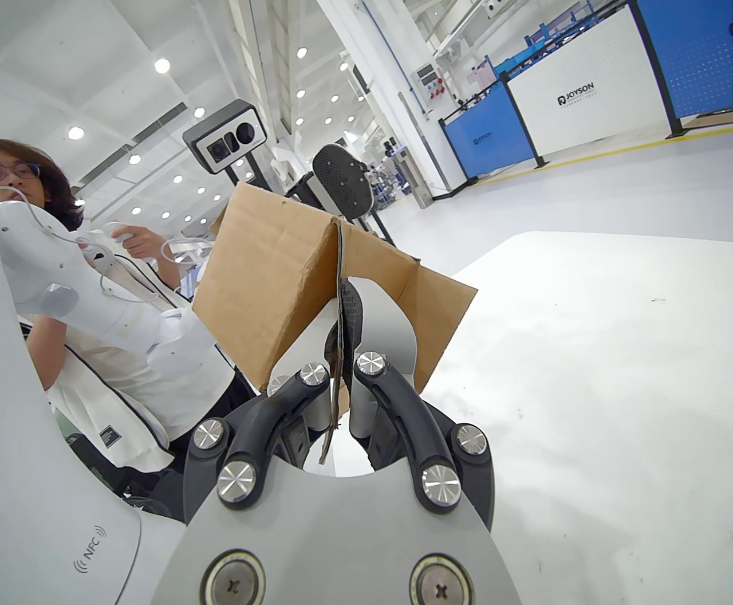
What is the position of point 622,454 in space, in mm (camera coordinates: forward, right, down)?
(216, 235, 129)

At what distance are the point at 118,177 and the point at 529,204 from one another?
19.690 ft

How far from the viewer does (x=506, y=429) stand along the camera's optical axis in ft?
0.982

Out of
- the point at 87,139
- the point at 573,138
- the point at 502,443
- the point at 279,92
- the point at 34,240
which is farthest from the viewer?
the point at 279,92

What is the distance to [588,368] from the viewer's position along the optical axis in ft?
0.965

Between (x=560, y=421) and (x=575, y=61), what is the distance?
346.1 cm

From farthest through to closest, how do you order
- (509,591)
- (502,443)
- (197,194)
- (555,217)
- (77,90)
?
(197,194), (77,90), (555,217), (502,443), (509,591)

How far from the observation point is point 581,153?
2610mm

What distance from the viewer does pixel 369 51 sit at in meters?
3.282

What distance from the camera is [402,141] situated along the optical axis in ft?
13.243

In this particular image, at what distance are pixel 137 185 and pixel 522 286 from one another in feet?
20.782

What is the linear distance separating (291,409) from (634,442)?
31.2cm

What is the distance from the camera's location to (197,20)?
124.74 inches

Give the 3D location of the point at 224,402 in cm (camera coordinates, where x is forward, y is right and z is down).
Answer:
(77.9, -34.7, 27.9)

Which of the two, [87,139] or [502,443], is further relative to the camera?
[87,139]

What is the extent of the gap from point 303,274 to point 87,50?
4.647 metres

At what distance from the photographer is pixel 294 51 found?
13.246 ft

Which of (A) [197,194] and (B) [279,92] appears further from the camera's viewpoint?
(A) [197,194]

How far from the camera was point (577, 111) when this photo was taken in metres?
2.397

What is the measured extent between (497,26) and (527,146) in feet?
7.402

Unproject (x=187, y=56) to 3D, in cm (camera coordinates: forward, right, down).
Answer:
(352.4, -216.0, -333.5)

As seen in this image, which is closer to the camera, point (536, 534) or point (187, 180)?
point (536, 534)

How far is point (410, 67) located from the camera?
135.06 inches
